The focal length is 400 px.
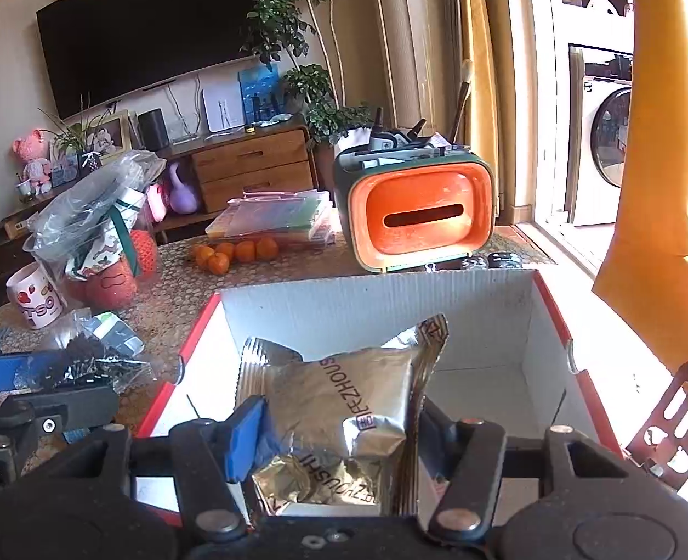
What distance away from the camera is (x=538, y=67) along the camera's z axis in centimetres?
128.7

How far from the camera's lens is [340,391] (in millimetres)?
131

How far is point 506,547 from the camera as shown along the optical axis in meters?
0.046

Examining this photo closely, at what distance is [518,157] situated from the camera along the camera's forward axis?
4.963 feet

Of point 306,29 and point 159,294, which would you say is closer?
point 159,294

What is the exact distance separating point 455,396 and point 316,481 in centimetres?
26.0

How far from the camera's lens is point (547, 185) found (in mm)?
1567

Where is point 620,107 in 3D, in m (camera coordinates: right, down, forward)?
(1.212, -0.782, 1.379)

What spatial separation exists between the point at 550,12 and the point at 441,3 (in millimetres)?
442

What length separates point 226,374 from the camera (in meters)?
0.355

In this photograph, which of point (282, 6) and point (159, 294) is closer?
point (159, 294)

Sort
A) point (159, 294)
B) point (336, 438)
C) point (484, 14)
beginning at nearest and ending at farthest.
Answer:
point (336, 438) → point (159, 294) → point (484, 14)

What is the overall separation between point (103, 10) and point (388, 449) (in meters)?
2.256

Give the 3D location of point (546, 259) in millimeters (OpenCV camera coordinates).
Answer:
(286, -32, 530)

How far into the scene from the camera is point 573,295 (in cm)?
44.6

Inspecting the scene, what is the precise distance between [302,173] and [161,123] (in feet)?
2.658

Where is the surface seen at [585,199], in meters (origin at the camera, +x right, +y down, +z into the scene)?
(1.083, -0.380, 1.586)

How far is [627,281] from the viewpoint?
536 mm

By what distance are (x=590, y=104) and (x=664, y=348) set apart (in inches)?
52.85

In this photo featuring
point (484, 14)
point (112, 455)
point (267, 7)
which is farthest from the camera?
point (267, 7)

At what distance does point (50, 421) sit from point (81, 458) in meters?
0.067

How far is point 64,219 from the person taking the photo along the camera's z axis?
1.693ft
